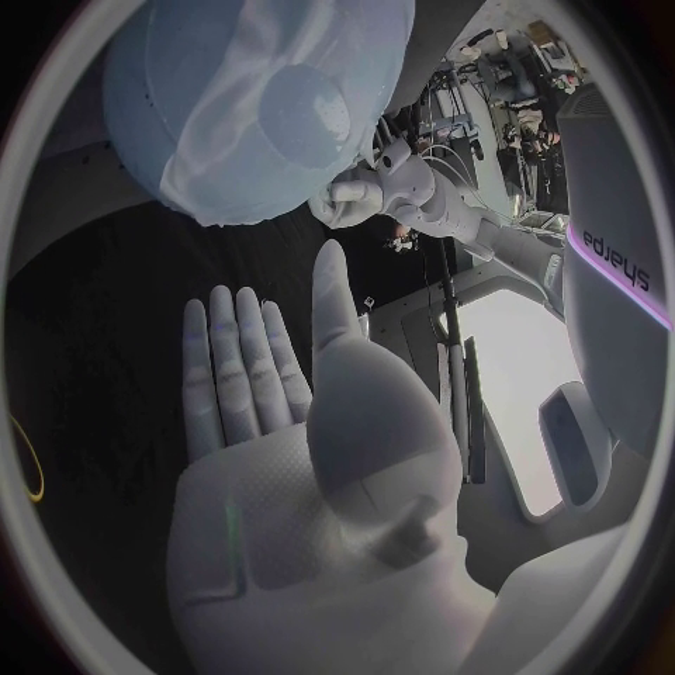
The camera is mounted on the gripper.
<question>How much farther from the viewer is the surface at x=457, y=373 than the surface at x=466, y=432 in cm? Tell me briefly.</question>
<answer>By about 8.8 cm.</answer>
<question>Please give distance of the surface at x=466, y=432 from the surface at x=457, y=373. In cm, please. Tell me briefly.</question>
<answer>Somewhere around 15.2 cm.</answer>
